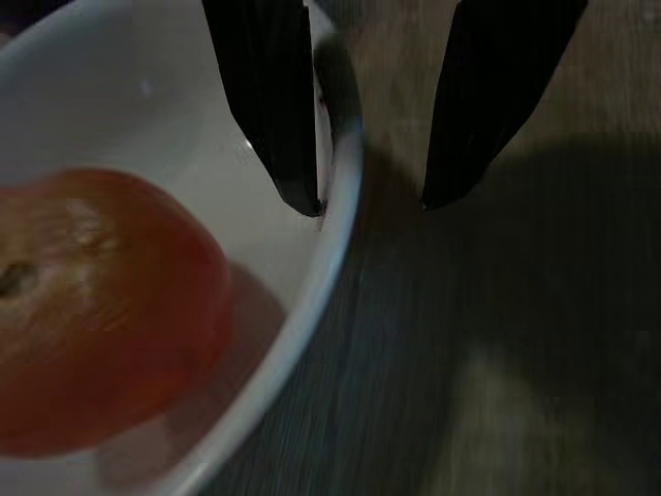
how far between the spot at pixel (180,382) and the tomato at (98,311)
Measure in inches. A rough figure will do. Just the number.
=> 1
what depth is the tomato at (98,311) at
Measure in inches. A rough figure will do. Just the number.
=> 3
Give me the depth of the spot at pixel (79,231). Measure in inches. A rough figure will do. Just the number.
=> 3
